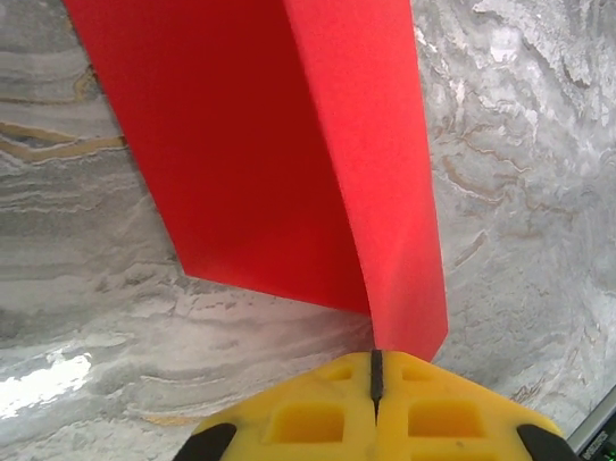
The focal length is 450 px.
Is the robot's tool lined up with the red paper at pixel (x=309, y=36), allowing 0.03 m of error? No
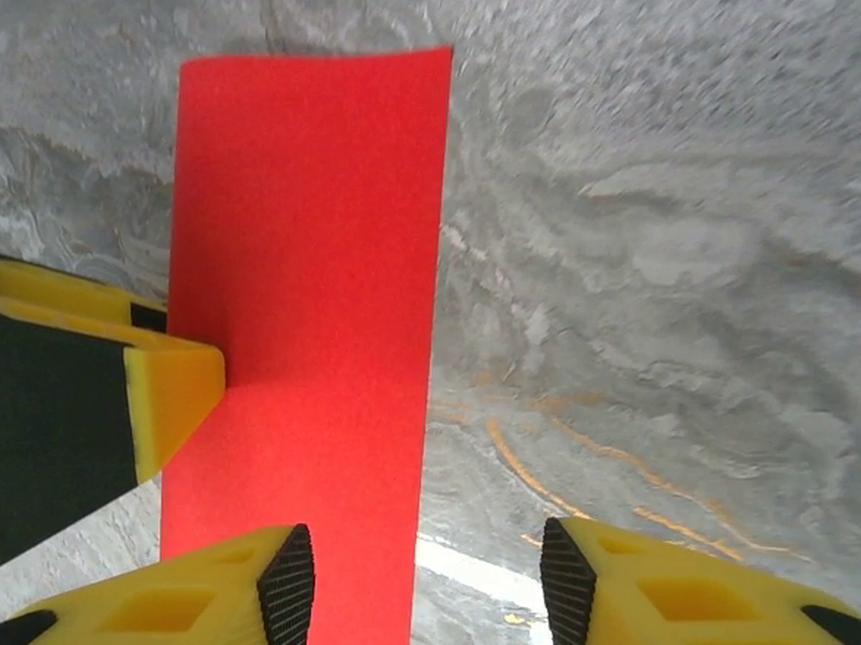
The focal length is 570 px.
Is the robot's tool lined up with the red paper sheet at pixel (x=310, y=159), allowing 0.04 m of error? No
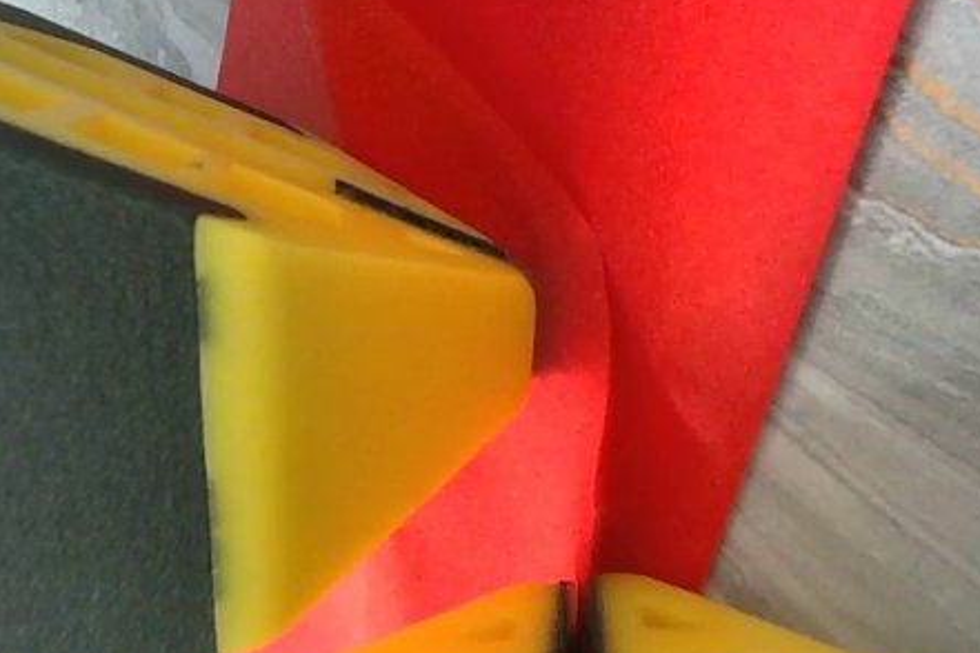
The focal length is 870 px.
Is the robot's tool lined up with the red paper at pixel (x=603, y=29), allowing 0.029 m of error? No
